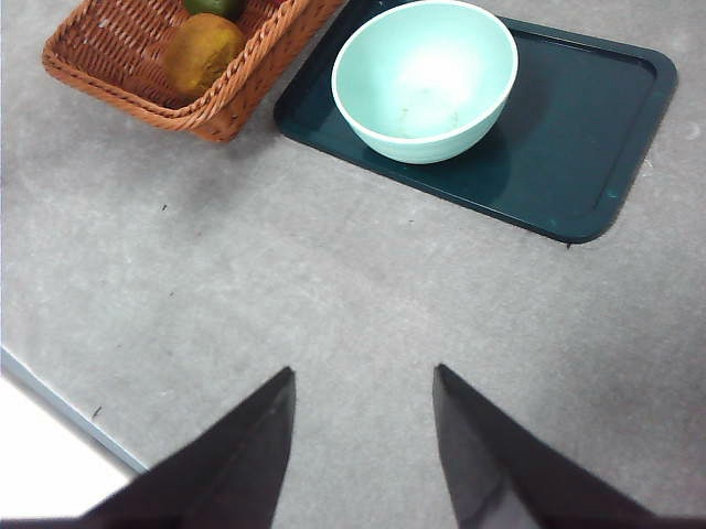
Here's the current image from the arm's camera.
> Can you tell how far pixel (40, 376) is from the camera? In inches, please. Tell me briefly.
Looks like 14.0 inches.
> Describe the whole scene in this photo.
A pale mint-green bowl sits on a dark tray on a mottled grey surface. To its left, a brown woven basket holds a brownish-orange fruit, a green item and part of something red. Two dark gripper fingers reach in from the bottom edge, with nothing between them.
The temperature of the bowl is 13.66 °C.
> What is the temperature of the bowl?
13.66 °C
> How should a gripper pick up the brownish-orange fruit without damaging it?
Close the fingers gently around its sides and lift it slowly so it isn't squashed.
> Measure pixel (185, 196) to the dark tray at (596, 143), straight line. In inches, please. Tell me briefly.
roughly 12.1 inches
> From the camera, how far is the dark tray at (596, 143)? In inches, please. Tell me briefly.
Estimated at 13.4 inches.
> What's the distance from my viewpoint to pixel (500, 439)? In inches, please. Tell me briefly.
3.4 inches, roughly.
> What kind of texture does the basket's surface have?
Woven, like wicker
